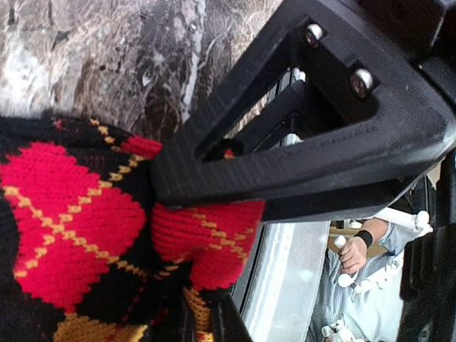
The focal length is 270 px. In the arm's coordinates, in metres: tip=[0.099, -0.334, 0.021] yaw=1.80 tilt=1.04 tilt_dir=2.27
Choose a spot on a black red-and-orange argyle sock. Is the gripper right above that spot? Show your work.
Black red-and-orange argyle sock: pixel (64, 250)
Where the gripper would land: (170, 284)
Offset right in the image ≈ -0.046 m
Offset up in the image ≈ 0.029 m
Image right, in the arm's axes = (cos(yaw), sin(yaw)) = (cos(1.80), sin(1.80)) = (-0.227, 0.974)
Image up, in the arm's axes = (-sin(yaw), cos(yaw)) = (-0.974, -0.227)
Move = offset right × image right + offset up × image up = -0.046 × (-0.227, 0.974) + 0.029 × (-0.974, -0.227) = (-0.018, -0.051) m
New position = tip + move = (0.099, -0.334) + (-0.018, -0.051) = (0.081, -0.385) m
Length of the move = √((-0.018)² + (-0.051)²) = 0.054 m
Lined up (within 0.02 m)? 0.054 ≥ 0.02, so no
